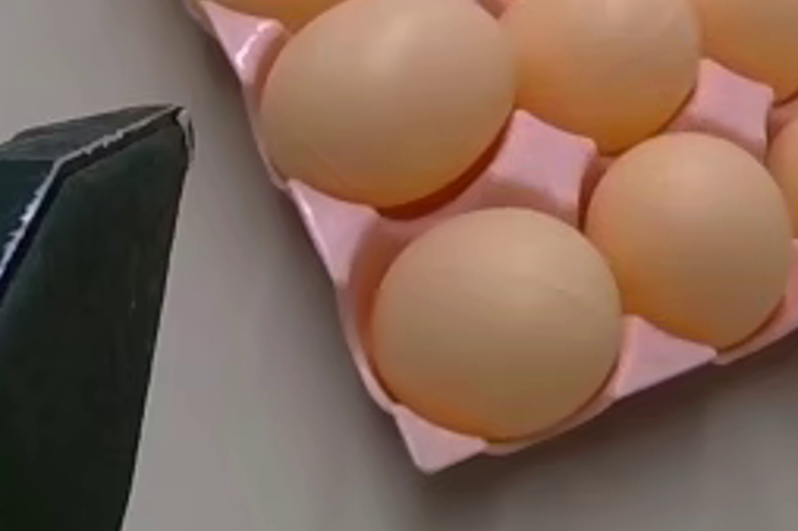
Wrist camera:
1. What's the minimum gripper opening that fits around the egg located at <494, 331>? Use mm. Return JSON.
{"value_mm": 42}
